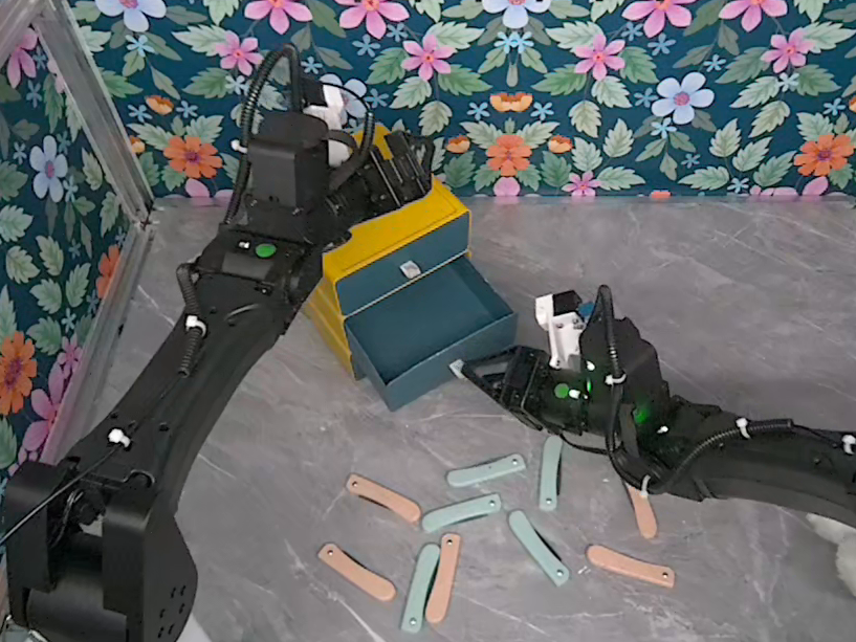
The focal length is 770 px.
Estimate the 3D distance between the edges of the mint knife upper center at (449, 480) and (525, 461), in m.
0.096
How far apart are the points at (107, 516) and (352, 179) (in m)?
0.373
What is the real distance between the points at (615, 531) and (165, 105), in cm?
84.6
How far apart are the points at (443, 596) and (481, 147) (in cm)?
64.7
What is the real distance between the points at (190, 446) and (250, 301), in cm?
11.3
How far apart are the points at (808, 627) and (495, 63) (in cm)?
79.2
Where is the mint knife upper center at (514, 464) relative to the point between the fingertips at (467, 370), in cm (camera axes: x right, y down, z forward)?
5.8, 12.6, 8.3
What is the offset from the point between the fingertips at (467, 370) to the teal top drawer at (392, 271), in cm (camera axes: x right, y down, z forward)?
-8.7, -11.0, 2.5
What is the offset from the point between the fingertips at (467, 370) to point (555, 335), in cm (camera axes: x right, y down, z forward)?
9.3, -4.2, -4.7
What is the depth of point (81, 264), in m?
1.115
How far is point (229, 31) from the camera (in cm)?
103.1
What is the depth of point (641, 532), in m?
0.885
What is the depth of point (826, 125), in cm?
115.0
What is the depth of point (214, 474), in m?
0.940
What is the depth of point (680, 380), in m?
1.020
